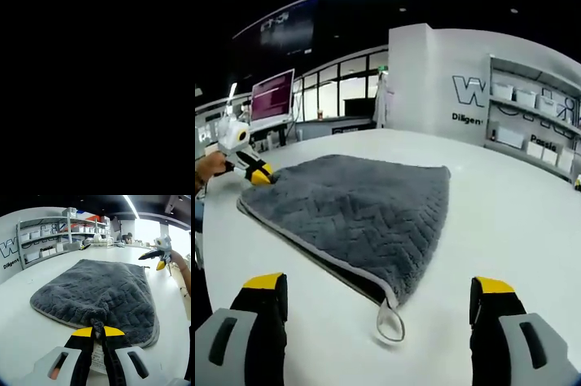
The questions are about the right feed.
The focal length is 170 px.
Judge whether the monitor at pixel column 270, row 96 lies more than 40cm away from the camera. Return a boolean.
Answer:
True
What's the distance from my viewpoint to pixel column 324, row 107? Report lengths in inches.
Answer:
179.6in
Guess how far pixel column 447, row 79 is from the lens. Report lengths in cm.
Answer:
217.9cm
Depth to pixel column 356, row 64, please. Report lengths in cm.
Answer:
342.1cm
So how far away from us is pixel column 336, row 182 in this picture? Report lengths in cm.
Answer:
31.2cm
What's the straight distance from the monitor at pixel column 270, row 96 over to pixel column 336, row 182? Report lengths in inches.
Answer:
28.7in
